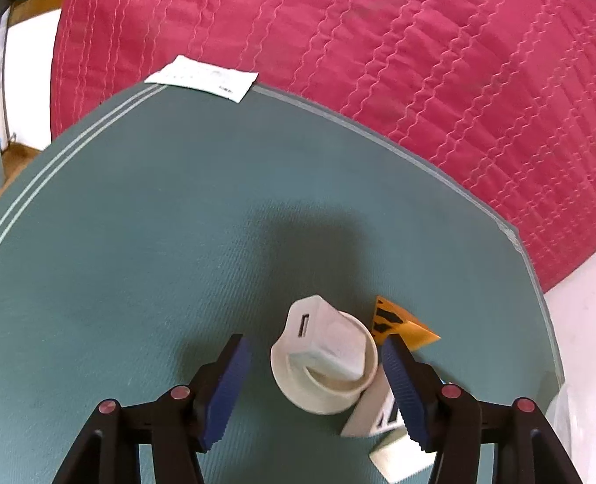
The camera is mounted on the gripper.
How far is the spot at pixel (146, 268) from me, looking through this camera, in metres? 0.150
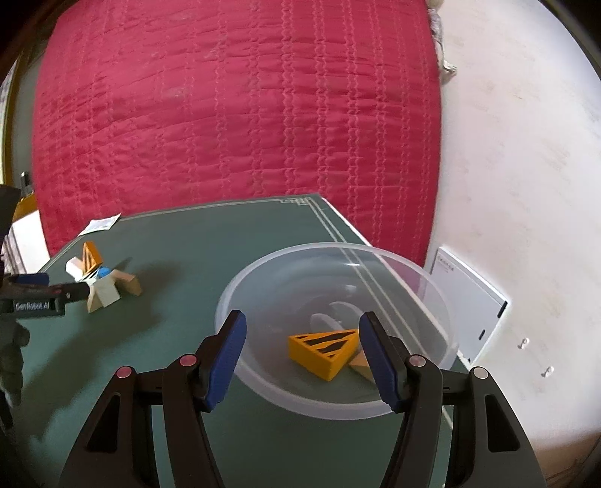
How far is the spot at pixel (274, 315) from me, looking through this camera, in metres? 0.237
